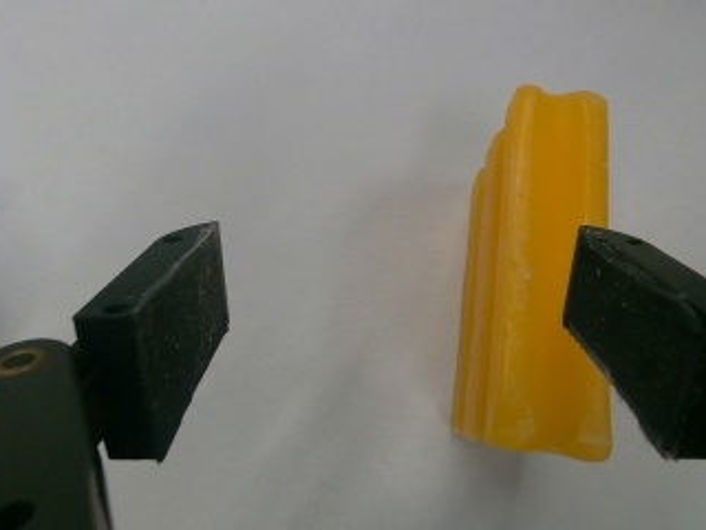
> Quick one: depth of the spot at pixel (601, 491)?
0.173 m
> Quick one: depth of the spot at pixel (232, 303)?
0.202 m
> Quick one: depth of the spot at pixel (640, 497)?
0.171 m
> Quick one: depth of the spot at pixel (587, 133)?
0.142 m
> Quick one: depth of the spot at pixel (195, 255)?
0.093 m
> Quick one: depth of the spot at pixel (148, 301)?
0.075 m
